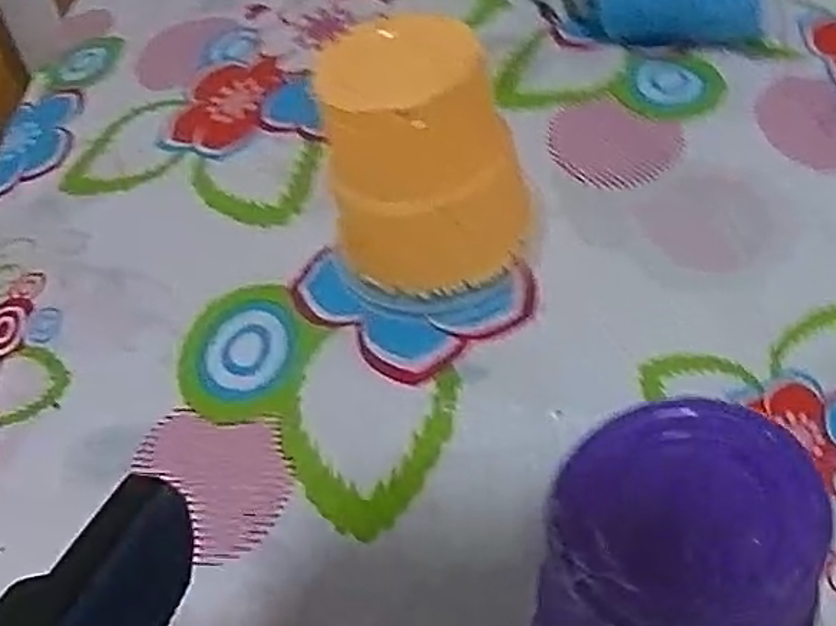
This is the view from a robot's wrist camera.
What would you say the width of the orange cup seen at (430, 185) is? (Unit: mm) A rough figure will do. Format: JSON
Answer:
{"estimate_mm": 58}
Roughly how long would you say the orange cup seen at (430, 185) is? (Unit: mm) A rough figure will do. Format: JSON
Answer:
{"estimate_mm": 90}
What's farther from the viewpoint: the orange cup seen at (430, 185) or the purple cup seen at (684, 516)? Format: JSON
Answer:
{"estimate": "orange cup"}
